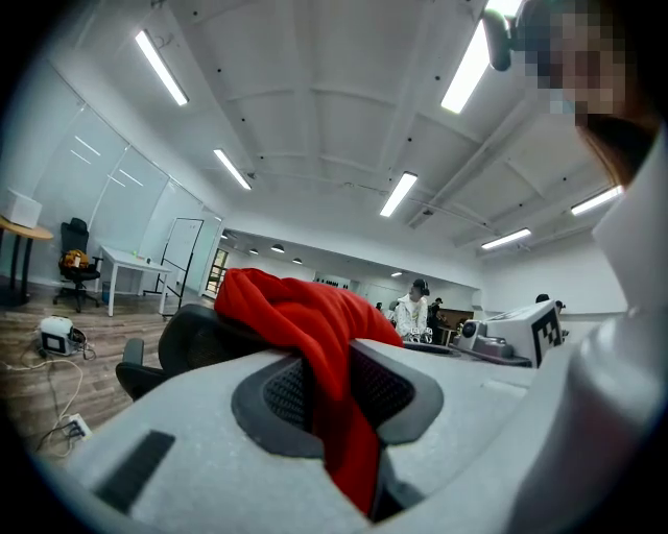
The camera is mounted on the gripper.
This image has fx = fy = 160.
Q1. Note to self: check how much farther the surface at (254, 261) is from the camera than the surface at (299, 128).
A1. roughly 302 centimetres

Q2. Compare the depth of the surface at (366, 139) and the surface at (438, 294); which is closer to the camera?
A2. the surface at (366, 139)

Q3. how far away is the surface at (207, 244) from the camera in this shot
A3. roughly 386 centimetres

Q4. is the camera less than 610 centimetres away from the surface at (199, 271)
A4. yes

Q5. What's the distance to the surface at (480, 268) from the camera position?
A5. roughly 426 centimetres

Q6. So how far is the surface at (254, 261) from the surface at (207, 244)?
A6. roughly 181 centimetres

